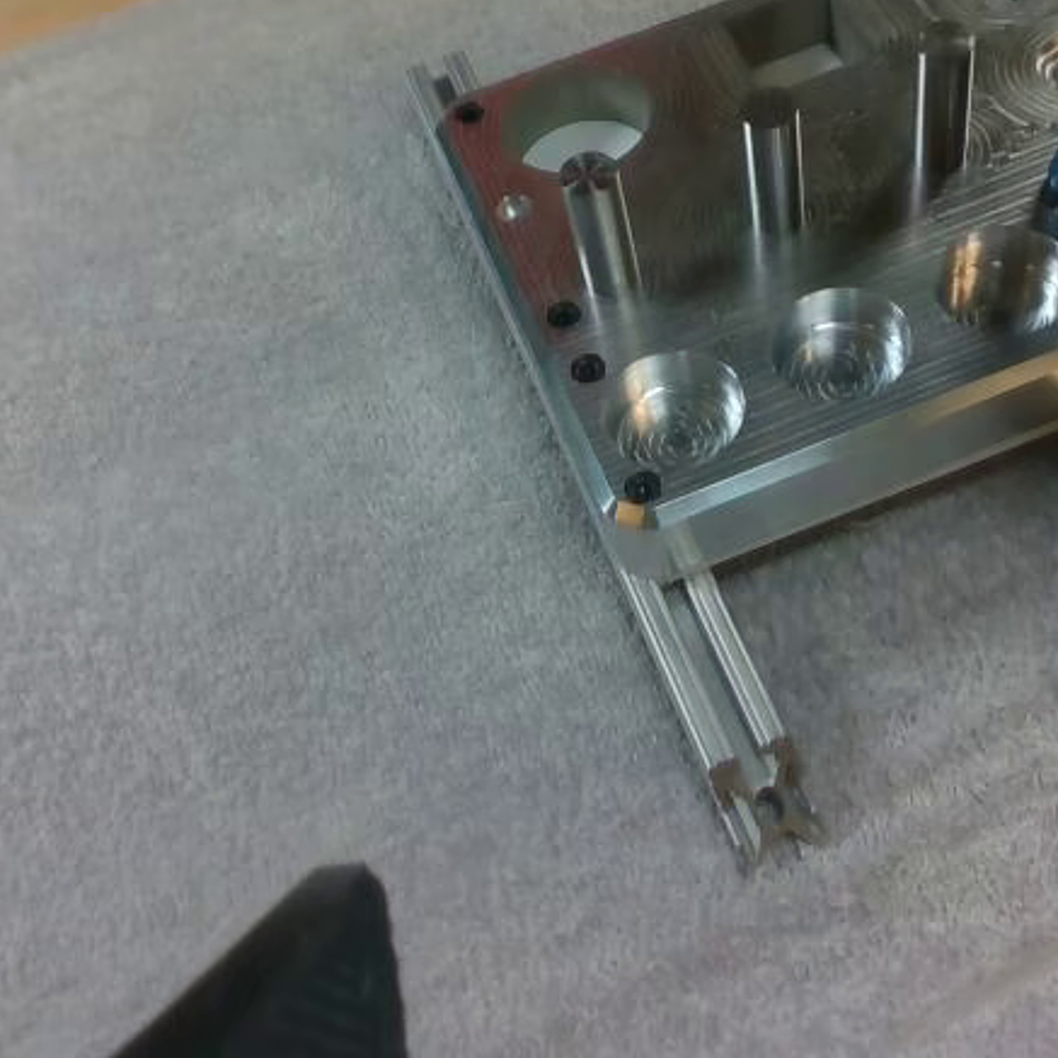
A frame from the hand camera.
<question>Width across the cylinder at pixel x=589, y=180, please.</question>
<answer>To fit around the cylinder at pixel x=589, y=180, the fingers should spread 1.6 cm.</answer>
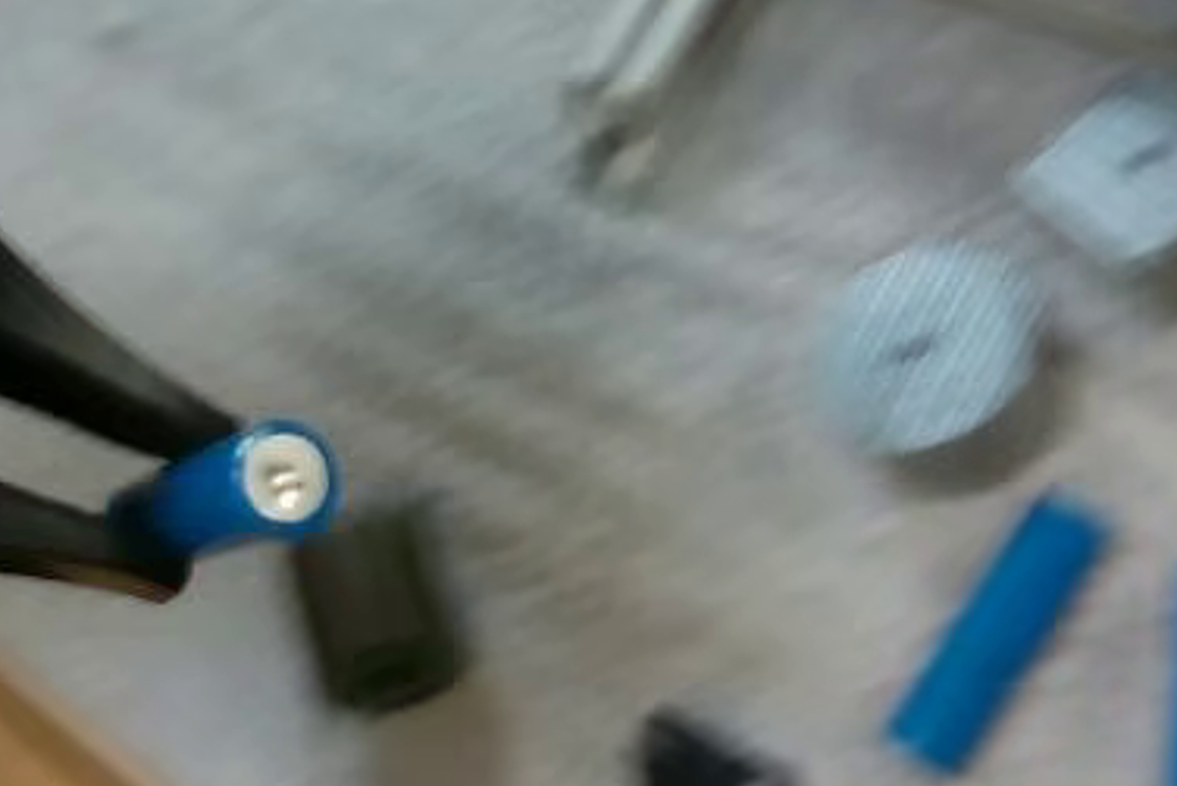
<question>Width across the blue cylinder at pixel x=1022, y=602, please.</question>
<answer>To fit around the blue cylinder at pixel x=1022, y=602, the fingers should spread 1.8 cm.</answer>
